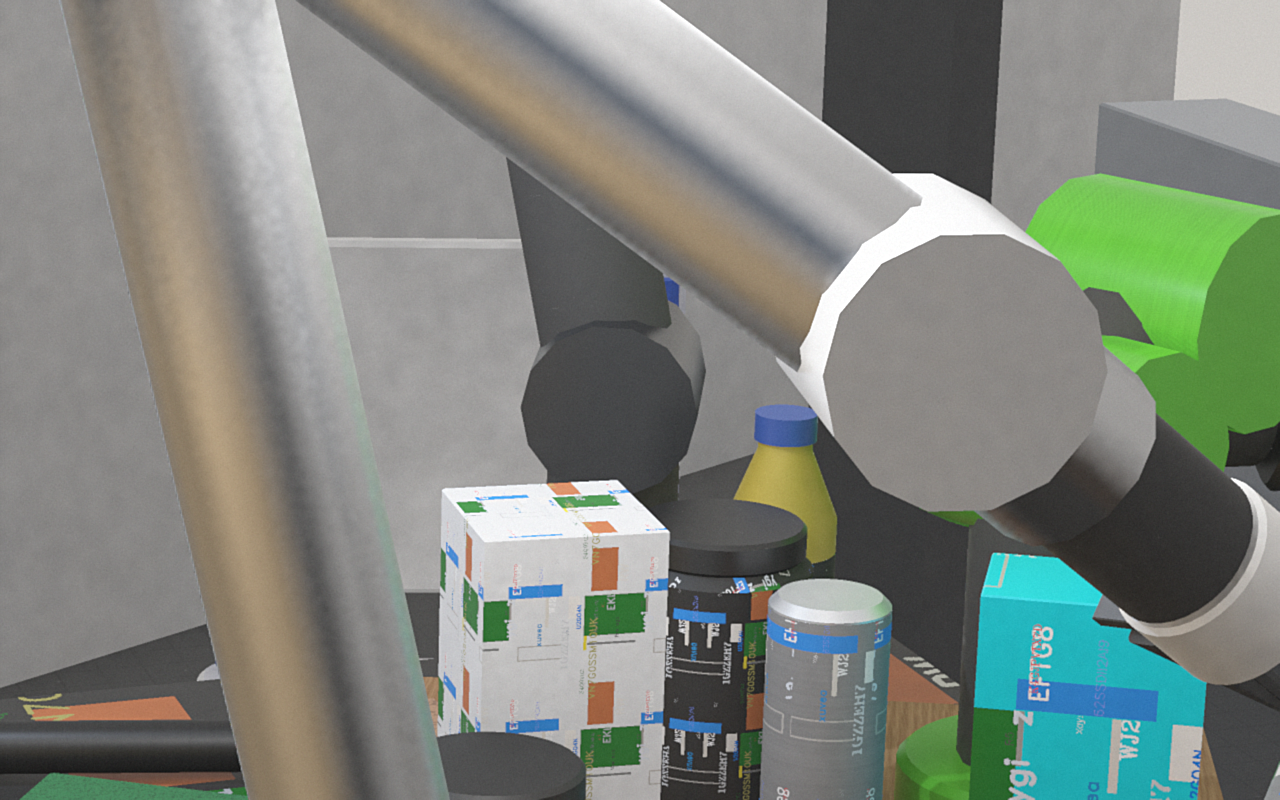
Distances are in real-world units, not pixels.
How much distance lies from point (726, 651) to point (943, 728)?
152 millimetres

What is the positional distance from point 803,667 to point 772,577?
0.06m

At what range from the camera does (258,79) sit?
1.01 m

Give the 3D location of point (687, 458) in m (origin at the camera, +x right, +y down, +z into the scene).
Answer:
(0.076, 0.093, 5.415)

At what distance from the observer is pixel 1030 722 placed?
4.602 ft

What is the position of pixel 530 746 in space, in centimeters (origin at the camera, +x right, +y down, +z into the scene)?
(-4.1, 13.0, 128.1)

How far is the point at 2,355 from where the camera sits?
4246 mm

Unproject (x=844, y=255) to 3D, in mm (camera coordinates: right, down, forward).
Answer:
(58, -41, 970)

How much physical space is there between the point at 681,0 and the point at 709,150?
4.25 metres

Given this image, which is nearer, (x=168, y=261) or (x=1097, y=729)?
(x=168, y=261)

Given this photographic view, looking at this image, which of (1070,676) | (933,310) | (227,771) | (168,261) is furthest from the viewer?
(227,771)

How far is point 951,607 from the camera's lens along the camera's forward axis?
11.846 feet

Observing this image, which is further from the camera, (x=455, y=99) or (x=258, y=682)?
(x=258, y=682)

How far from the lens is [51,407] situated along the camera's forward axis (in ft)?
14.19

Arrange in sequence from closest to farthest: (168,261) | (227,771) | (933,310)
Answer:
(933,310)
(168,261)
(227,771)

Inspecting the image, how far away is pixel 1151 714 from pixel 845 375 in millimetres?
483

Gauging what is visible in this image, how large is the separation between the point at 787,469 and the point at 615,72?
65.9 cm

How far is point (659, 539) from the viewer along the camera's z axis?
1303 millimetres

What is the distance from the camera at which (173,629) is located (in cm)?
457.3

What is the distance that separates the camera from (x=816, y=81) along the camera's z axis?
18.053ft

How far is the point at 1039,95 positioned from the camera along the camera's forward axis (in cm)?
604.2

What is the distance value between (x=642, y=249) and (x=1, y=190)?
3.31 meters
